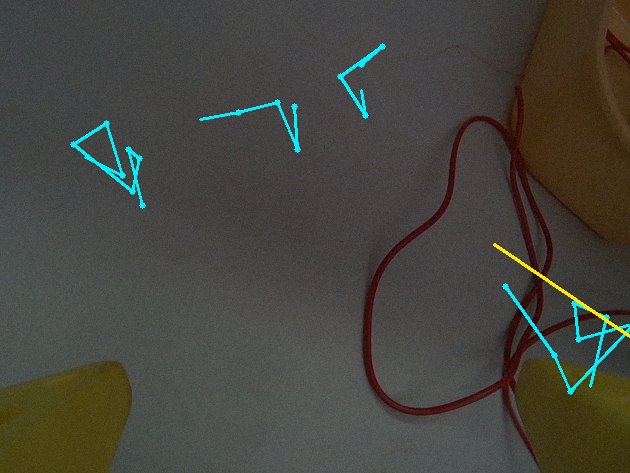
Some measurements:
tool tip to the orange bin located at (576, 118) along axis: 143 millimetres
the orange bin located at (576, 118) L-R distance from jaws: right 136 millimetres
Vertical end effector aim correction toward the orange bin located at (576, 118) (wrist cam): up
